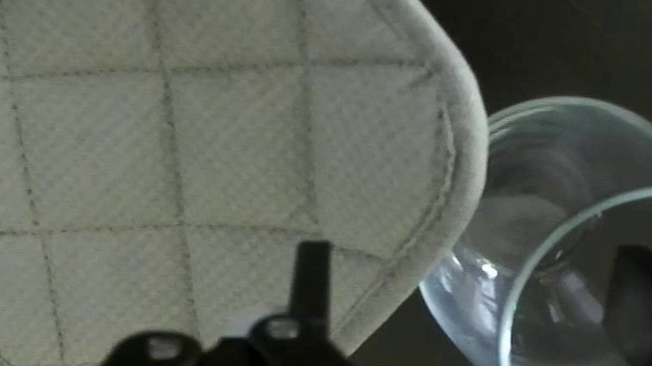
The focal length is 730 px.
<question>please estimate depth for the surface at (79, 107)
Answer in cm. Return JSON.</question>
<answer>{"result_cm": 25.1}</answer>
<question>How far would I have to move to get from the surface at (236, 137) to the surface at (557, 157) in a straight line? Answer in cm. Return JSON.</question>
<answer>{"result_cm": 10.9}</answer>
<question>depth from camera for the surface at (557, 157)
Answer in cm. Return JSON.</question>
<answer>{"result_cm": 24.8}</answer>
